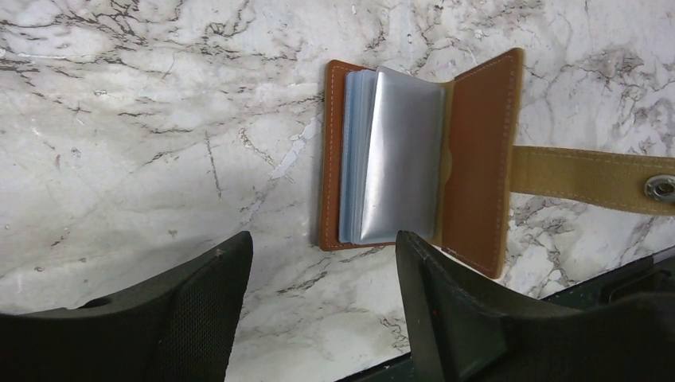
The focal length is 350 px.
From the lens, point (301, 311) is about 197mm away.
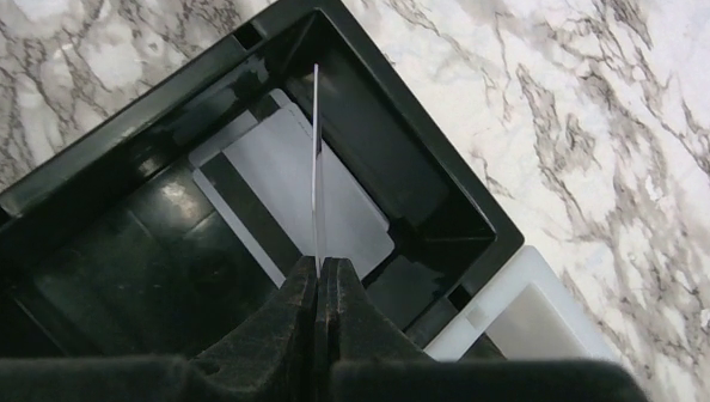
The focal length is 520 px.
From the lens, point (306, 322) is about 96mm away.
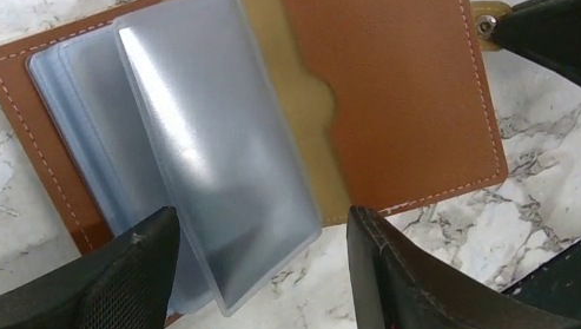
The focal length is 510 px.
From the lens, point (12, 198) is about 154mm away.
